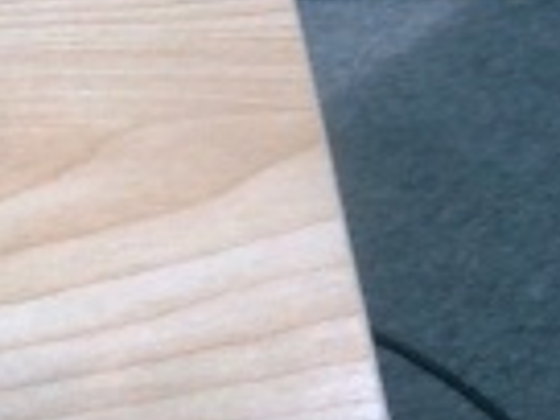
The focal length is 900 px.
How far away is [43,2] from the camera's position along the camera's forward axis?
8.19 inches

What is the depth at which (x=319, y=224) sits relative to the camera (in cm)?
16.4

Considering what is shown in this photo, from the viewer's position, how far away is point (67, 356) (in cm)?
14.6

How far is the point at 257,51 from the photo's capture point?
196 mm

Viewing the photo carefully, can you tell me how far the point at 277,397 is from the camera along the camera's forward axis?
0.141 meters

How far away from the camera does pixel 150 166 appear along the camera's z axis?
173 millimetres

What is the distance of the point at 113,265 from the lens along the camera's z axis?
0.517 ft

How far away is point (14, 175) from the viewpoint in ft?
0.563

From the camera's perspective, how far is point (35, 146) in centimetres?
17.7
